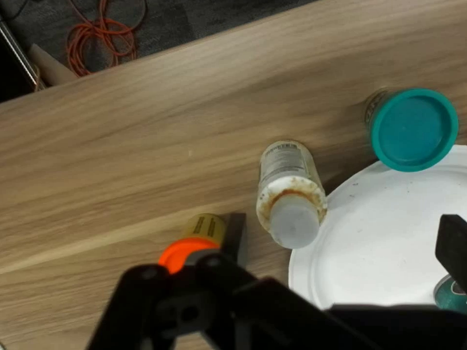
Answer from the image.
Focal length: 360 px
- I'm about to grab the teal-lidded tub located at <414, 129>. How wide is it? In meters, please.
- Maybe 0.051 m.
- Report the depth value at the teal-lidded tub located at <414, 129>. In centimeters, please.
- Around 21.2 cm.
